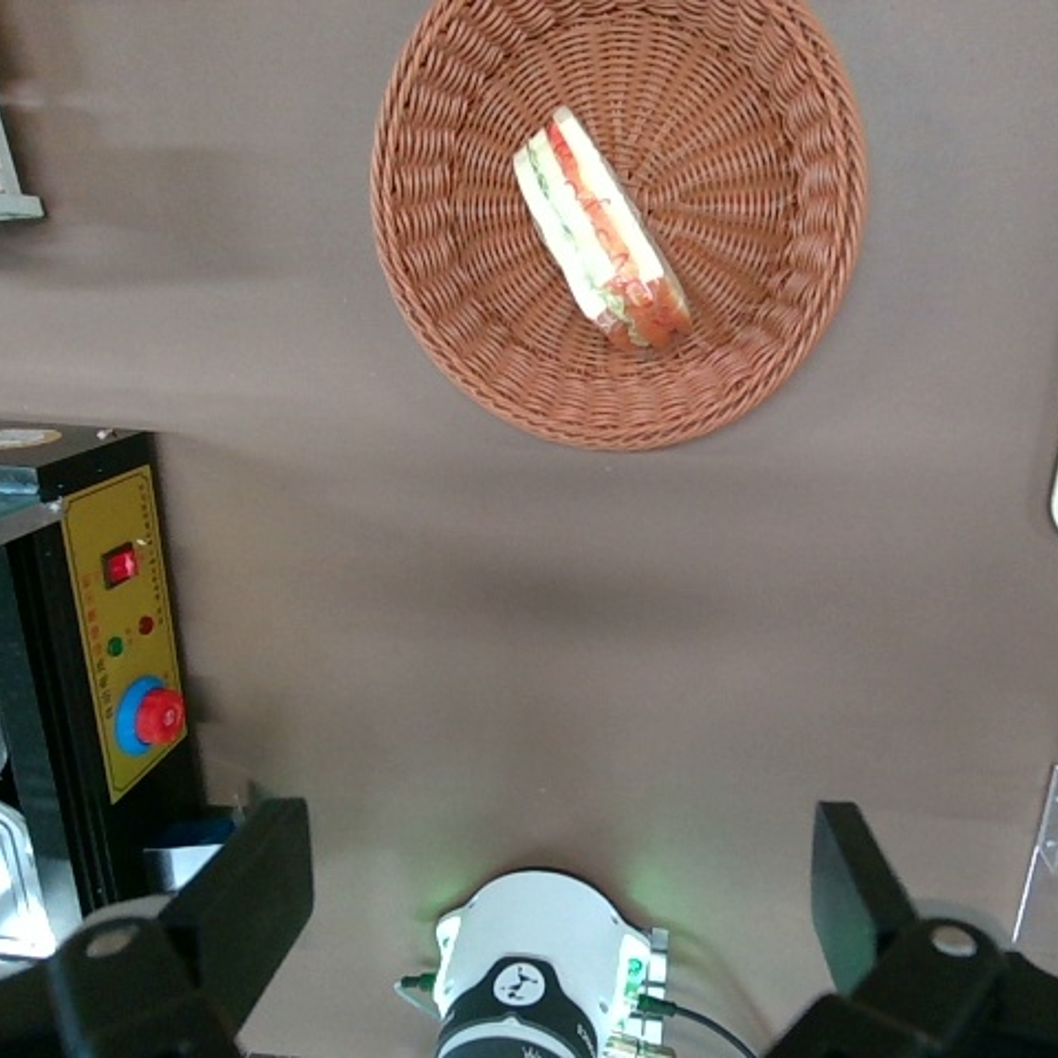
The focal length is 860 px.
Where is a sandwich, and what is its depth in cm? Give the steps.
Pixel: (622, 285)
Edges: (534, 136), (659, 346)
Apparent size = √((659 - 534)² + (346 - 136)²) = 244 px
Physical size ≈ 14.4 cm
Depth = focal length × physical size / apparent size = 860 × 14.4 / 244 = 50.8 cm
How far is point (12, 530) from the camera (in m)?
0.50
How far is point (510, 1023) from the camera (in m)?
0.59
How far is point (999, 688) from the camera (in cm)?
64.0
